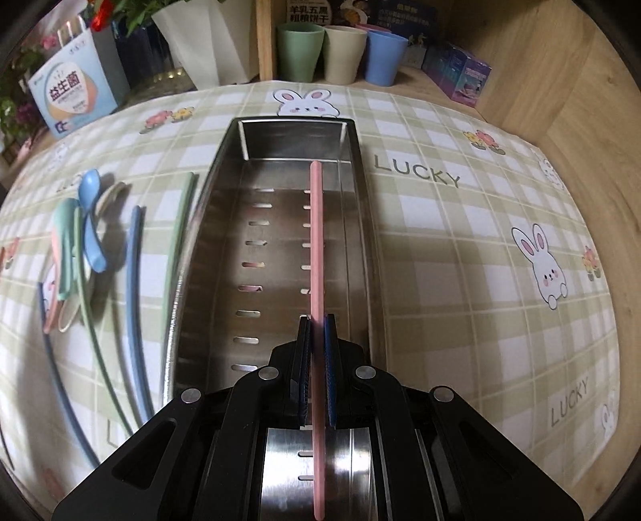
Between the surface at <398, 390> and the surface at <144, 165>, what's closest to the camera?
It's the surface at <398, 390>.
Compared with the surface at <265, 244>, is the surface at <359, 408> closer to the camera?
yes
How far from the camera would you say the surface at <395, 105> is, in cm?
That's 26.9 cm.
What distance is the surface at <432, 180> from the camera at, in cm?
It's about 20.1 cm away.
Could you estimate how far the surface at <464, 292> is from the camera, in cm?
Around 15.3 cm.
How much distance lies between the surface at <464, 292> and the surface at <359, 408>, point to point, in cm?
Estimated: 13.0 cm.
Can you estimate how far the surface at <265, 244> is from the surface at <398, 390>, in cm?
It comes to 12.1 cm.
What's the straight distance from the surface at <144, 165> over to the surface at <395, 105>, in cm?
31.3 cm
